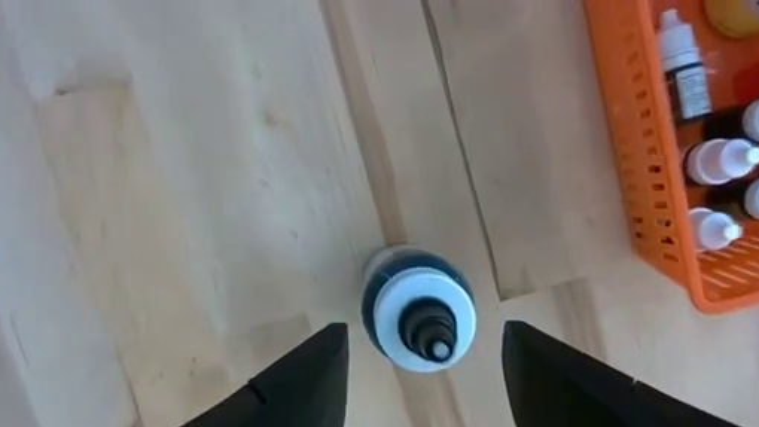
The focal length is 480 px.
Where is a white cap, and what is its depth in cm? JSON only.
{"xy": [722, 158], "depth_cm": 18.3}
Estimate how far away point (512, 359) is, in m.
0.101
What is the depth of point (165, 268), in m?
0.219
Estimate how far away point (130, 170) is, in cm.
21.4
